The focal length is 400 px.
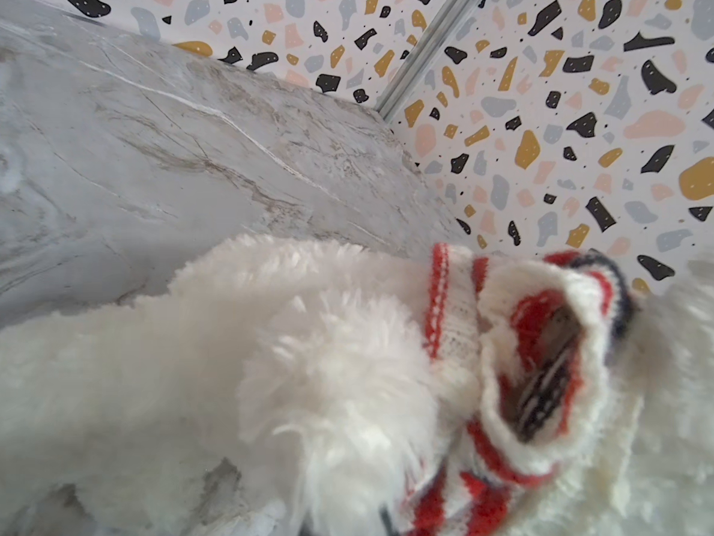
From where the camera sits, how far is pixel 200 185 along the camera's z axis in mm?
391

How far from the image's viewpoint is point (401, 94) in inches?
33.47

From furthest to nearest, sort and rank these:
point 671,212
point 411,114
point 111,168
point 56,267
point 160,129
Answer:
1. point 411,114
2. point 671,212
3. point 160,129
4. point 111,168
5. point 56,267

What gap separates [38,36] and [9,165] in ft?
0.574

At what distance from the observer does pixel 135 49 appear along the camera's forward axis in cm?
45.6

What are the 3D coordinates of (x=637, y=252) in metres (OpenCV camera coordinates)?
(0.444, -0.024, 0.657)

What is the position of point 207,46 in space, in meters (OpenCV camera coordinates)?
(-0.220, -0.303, 0.577)

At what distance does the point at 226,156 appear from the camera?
1.454 ft

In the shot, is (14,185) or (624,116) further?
(624,116)

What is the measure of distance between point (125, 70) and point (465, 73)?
0.607m

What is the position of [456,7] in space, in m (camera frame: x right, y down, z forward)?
(0.186, -0.461, 0.761)

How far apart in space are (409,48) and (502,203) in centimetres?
34.2

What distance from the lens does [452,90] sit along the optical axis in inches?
31.59

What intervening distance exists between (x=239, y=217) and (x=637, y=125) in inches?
24.78

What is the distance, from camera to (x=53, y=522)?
19.5 centimetres

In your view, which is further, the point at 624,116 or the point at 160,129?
the point at 624,116

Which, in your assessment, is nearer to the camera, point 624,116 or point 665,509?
point 665,509

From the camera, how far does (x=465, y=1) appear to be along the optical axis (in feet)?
2.477

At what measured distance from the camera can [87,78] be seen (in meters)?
0.383

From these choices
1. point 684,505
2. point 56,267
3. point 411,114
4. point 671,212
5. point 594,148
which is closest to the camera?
point 684,505

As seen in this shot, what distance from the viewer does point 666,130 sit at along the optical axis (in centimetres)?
62.5

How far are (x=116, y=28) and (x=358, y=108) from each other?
41.6 centimetres

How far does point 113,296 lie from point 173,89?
282 millimetres
